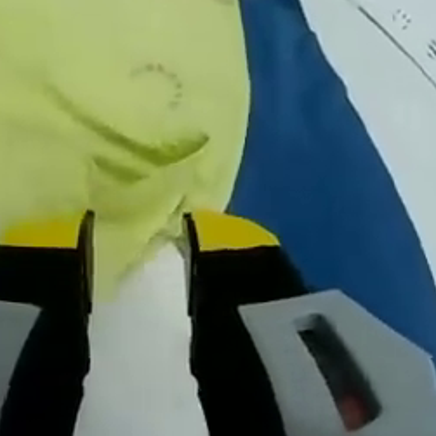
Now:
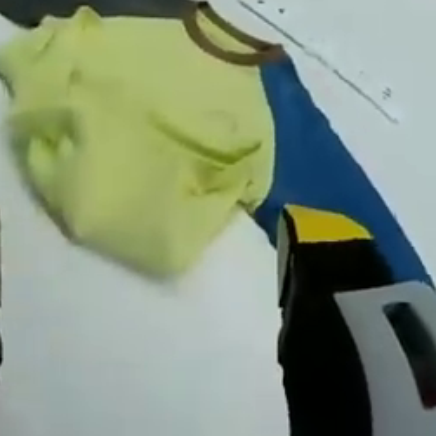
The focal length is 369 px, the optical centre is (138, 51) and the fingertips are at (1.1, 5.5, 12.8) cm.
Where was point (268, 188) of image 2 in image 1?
[227, 199]
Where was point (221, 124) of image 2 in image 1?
[156, 91]
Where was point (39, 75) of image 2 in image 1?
out of view
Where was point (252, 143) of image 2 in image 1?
[197, 134]
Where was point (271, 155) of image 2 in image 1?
[239, 145]
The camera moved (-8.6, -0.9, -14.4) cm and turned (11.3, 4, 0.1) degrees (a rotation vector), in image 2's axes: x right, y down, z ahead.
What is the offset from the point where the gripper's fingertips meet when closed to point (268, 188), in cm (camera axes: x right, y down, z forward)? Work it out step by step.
Same point in image 1: (227, 199)
Lens distortion: large, but it has little effect on this depth
Corrected for the turn = (227, 199) rotated by (-11.3, -4, -0.1) degrees = (208, 289)
Shift in y = 289 - 188 = 101 px
Pixels from centre = 289 - 51 = 238 px
Depth = (focal length × move down - pixels from centre × move ahead) / shift = (369 × (-0.9) - 238 × (-14.4)) / 101 = (-332.1 - (-3427.2)) / 101 = 3095.1 / 101 = 30.6 cm
Right of the camera ≈ 11.9 cm
Down from the camera ≈ 12.5 cm
From the fingertips = (right, down, depth) - fingertips = (11.9, 12.5, 30.6) - (1.1, 5.5, 12.8) = (10.8, 7.0, 17.8) cm
Between the fingers? no
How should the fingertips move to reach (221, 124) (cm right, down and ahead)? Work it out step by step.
Same point in image 1: (156, 91)
Lens distortion: small
Corrected for the turn = (156, 91) rotated by (-11.3, -4, -0.1) degrees = (130, 167)
Shift in x = 130 - 221 = -91 px
Pixels from centre = 130 - 138 = -8 px
Depth = (focal length × move right - pixels from centre × move ahead) / shift = (369 × (-8.6) - (-8) × (-14.4)) / (-91) = (-3173.4 - 115.2) / (-91) = -3288.6 / (-91) = 36.1 cm
Right of the camera ≈ 8.3 cm
Down from the camera ≈ 7.3 cm
From the fingertips = (right, down, depth) - fingertips = (8.3, 7.3, 36.1) - (1.1, 5.5, 12.8) = (7.2, 1.8, 23.3) cm
Between the fingers? no
